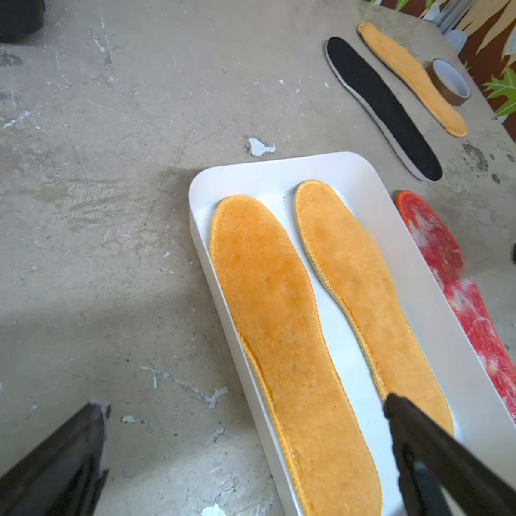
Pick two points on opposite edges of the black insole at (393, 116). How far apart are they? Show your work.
Actual span ≈ 23.5 cm
Edges: (328, 40), (442, 174)
Span in the image = sqrt((442 - 328)^2 + (174 - 40)^2) = 176 px
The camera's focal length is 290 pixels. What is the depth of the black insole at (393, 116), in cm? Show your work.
Distance = focal length * actual span / span in the image = 290 * 23.5 / 176 = 38.7 cm
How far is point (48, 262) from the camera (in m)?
0.18
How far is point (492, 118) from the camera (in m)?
0.54
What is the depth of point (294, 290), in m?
0.22
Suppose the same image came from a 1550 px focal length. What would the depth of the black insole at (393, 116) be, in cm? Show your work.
Distance = focal length * actual span / span in the image = 1550 * 23.5 / 176 = 207.0 cm
